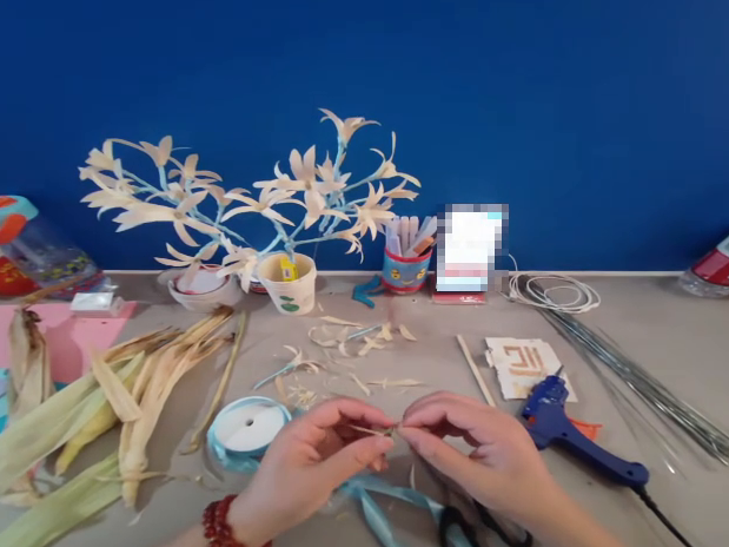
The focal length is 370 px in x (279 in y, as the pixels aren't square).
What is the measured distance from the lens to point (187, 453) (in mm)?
345

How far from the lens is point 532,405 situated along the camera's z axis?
0.37 metres

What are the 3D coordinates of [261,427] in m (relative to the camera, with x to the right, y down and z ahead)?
(-0.102, 0.202, 0.351)

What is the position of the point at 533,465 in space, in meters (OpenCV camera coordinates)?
(0.110, 0.166, 0.235)

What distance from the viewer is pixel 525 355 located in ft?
1.46

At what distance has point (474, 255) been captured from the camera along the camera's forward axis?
502 mm

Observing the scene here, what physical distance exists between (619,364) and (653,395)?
0.05 metres

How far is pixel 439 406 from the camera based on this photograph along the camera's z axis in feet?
0.85

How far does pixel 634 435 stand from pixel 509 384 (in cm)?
12.6

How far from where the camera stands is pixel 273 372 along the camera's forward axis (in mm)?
421

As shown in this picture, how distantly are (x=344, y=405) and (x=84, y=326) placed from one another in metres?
0.43

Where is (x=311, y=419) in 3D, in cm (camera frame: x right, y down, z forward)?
(-3.8, 14.0, 25.8)

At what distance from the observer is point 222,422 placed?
34.9cm

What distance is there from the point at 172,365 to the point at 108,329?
160mm

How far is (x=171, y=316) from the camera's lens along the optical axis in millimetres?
501

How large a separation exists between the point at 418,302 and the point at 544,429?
0.809 feet

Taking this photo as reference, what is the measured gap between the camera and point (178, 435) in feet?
1.18
